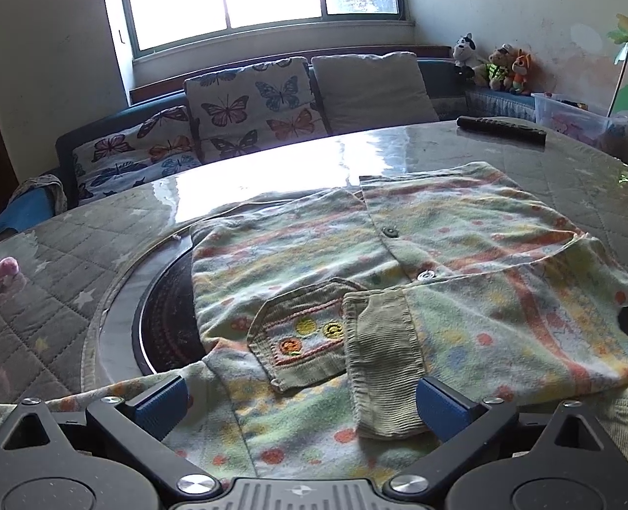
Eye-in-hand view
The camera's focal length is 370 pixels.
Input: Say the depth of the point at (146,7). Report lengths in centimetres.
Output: 195.8
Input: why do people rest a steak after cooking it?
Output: Resting helps the meat hold on to its juices when it's cut.
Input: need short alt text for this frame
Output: Gripper over a colorful shirt on a table
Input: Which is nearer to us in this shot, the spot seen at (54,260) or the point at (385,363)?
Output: point at (385,363)
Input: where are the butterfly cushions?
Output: on the seat below the window
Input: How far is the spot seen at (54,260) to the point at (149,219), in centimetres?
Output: 12.9
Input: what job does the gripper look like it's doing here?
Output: It looks like it's folding a patterned shirt on a table.
